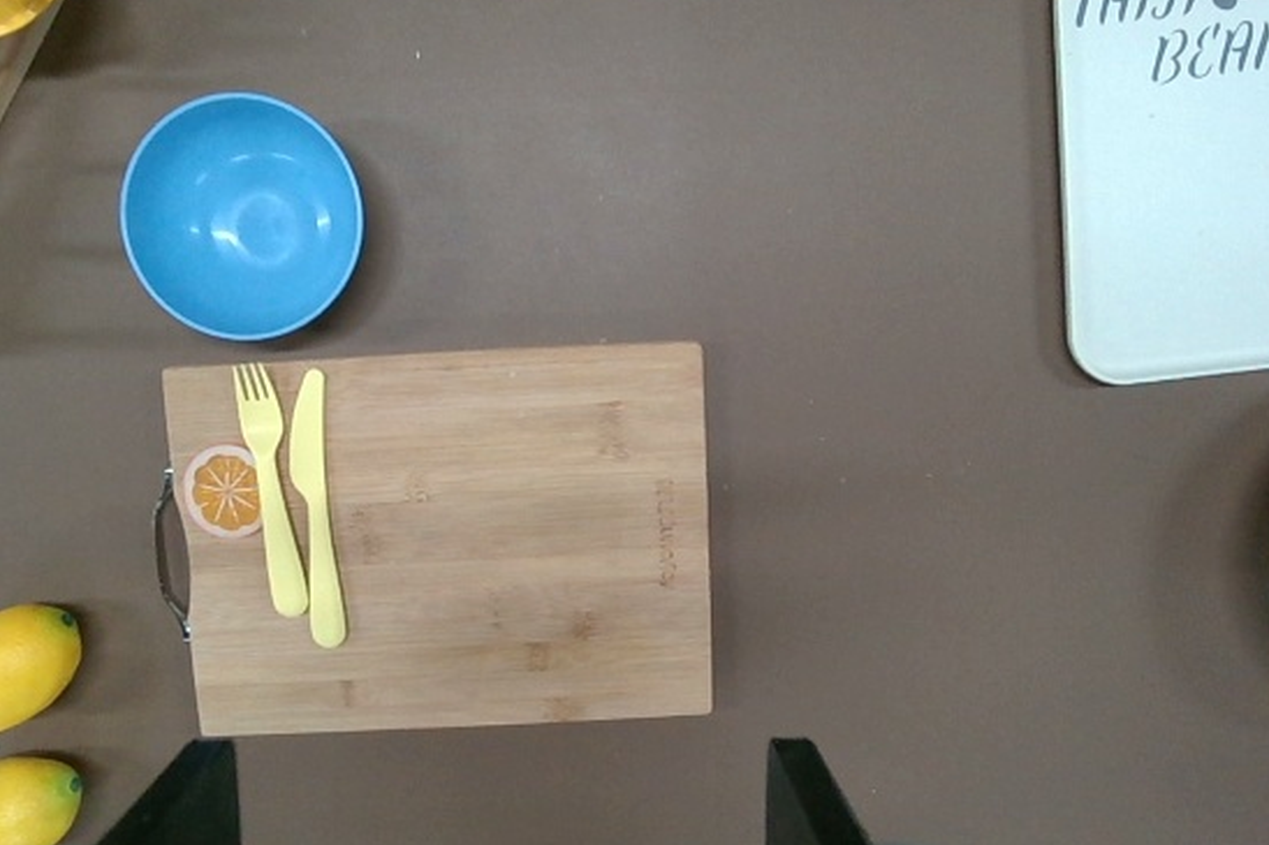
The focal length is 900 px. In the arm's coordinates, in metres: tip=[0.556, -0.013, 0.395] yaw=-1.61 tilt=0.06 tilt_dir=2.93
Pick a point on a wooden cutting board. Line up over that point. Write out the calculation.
Wooden cutting board: pixel (519, 491)
Where the gripper would land: (551, 425)
Error right in the image ≈ -0.020 m
Error up in the image ≈ -0.041 m
Image right, in the arm's axes = (cos(yaw), sin(yaw)) = (cos(-1.61), sin(-1.61)) = (-0.039, -0.999)
Image up, in the arm's axes = (-sin(yaw), cos(yaw)) = (0.999, -0.039)
Move = error right · image right + error up · image up = -0.020 · (-0.039, -0.999) + (-0.041) · (0.999, -0.039) = (-0.040, 0.022) m
New position = tip + move = (0.556, -0.013) + (-0.040, 0.022) = (0.516, 0.009) m
Length of the move = √((-0.040)² + 0.022²) = 0.046 m
Lined up already (within 0.02 m)? 0.046 ≥ 0.02, so no
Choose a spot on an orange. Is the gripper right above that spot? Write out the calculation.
Orange: pixel (221, 491)
Where the gripper would land: (551, 425)
Error right in the image ≈ -0.204 m
Error up in the image ≈ -0.038 m
Image right, in the arm's axes = (cos(yaw), sin(yaw)) = (cos(-1.61), sin(-1.61)) = (-0.039, -0.999)
Image up, in the arm's axes = (-sin(yaw), cos(yaw)) = (0.999, -0.039)
Move = error right · image right + error up · image up = -0.204 · (-0.039, -0.999) + (-0.038) · (0.999, -0.039) = (-0.030, 0.205) m
New position = tip + move = (0.556, -0.013) + (-0.030, 0.205) = (0.526, 0.192) m
Length of the move = √((-0.030)² + 0.205²) = 0.207 m
Lined up (within 0.02 m)? 0.207 ≥ 0.02, so no
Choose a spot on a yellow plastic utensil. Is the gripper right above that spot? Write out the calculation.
Yellow plastic utensil: pixel (262, 427)
Where the gripper would land: (551, 425)
Error right in the image ≈ -0.174 m
Error up in the image ≈ 0.002 m
Image right, in the arm's axes = (cos(yaw), sin(yaw)) = (cos(-1.61), sin(-1.61)) = (-0.039, -0.999)
Image up, in the arm's axes = (-sin(yaw), cos(yaw)) = (0.999, -0.039)
Move = error right · image right + error up · image up = -0.174 · (-0.039, -0.999) + 0.002 · (0.999, -0.039) = (0.009, 0.174) m
New position = tip + move = (0.556, -0.013) + (0.009, 0.174) = (0.565, 0.161) m
Length of the move = √(0.009² + 0.174²) = 0.174 m
Lined up (within 0.02 m)? 0.174 ≥ 0.02, so no
